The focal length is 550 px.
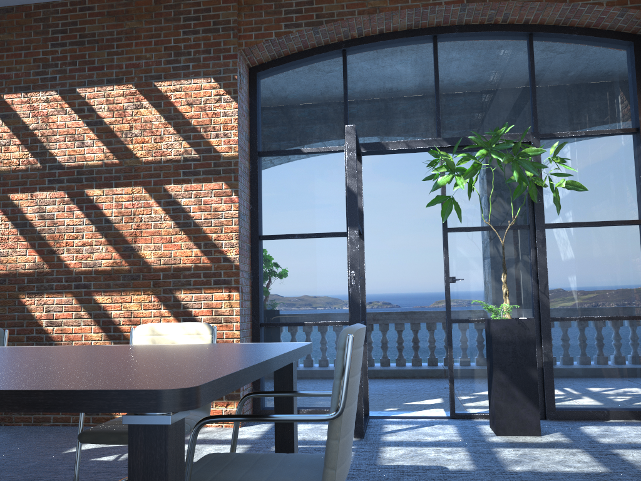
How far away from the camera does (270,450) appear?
3.93 m

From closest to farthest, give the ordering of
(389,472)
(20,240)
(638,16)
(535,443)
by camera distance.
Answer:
(389,472) < (535,443) < (638,16) < (20,240)

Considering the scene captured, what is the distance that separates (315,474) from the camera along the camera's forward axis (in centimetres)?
194

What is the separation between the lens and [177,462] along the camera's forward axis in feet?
4.38

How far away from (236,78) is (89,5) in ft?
5.45

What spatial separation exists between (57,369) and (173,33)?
423 cm

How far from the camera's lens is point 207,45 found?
16.6ft

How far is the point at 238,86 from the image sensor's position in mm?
5041

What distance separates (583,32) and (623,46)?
39cm

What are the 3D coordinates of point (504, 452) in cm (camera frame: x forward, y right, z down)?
(374, 124, 128)

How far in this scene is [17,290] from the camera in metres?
5.13

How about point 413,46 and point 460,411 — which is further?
point 413,46

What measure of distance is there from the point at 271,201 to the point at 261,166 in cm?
36

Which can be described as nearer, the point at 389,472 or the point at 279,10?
the point at 389,472

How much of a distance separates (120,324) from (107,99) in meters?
2.09

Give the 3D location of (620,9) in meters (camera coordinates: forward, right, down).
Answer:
(4.65, 2.51, -2.12)

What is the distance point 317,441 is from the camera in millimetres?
4159

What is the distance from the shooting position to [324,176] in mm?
5311

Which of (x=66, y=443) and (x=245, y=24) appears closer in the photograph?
(x=66, y=443)

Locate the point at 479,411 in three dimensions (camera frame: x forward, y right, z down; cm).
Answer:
(494, 141, 132)

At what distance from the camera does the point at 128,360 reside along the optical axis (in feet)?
6.64

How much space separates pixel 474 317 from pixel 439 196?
1134mm

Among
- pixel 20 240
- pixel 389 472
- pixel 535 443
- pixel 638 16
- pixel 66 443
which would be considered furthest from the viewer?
pixel 20 240
